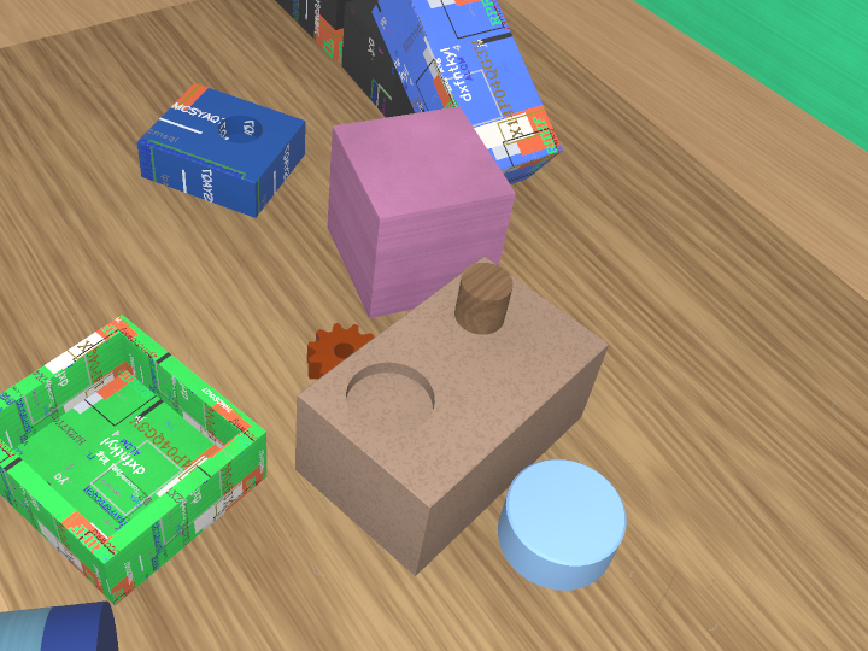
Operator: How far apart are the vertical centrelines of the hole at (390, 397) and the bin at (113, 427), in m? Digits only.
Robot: 0.100
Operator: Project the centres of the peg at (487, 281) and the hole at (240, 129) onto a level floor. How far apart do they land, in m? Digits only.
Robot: 0.177
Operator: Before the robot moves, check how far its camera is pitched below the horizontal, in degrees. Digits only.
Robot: 48
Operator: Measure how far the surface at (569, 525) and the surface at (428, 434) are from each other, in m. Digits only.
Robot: 0.065
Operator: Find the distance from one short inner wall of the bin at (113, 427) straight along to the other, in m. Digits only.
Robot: 0.069
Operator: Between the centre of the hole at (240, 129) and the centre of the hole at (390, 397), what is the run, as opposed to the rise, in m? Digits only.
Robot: 0.196
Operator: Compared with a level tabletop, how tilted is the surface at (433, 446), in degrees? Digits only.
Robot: 0
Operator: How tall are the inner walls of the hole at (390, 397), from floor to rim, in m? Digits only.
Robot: 0.006
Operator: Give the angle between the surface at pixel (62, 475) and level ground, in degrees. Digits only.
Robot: 0
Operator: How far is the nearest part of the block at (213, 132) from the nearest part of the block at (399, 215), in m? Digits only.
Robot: 0.034
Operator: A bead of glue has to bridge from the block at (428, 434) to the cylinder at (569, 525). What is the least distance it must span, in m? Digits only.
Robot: 0.004
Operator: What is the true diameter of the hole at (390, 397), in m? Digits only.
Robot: 0.033
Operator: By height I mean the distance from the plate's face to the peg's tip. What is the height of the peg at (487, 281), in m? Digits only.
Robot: 0.020
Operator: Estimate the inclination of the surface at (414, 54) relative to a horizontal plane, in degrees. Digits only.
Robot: 90
